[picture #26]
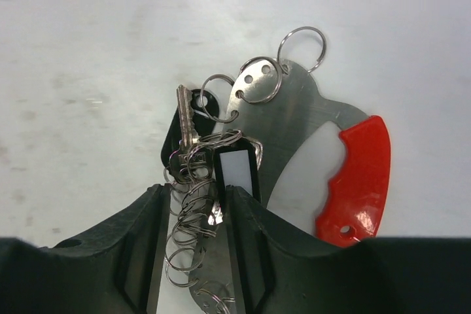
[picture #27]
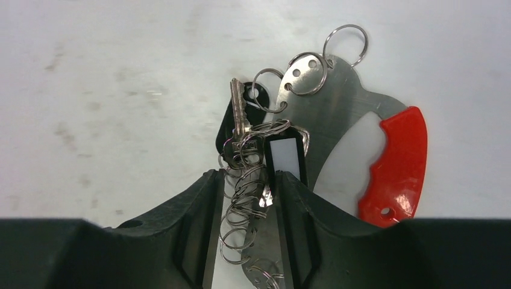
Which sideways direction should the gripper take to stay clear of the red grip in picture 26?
Left.

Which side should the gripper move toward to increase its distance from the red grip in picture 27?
Left.

